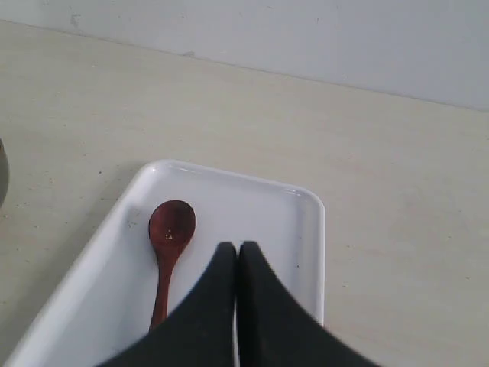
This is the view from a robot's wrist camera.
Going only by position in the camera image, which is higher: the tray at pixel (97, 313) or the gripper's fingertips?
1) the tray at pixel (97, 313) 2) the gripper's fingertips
2) the gripper's fingertips
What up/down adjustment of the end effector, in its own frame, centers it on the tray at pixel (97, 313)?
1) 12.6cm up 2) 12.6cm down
2) 12.6cm down
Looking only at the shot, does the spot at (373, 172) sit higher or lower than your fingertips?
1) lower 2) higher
2) higher
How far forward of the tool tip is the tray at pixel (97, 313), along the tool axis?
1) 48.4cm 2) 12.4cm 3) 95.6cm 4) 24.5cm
2) 12.4cm
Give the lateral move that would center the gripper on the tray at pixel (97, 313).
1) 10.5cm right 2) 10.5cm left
2) 10.5cm left
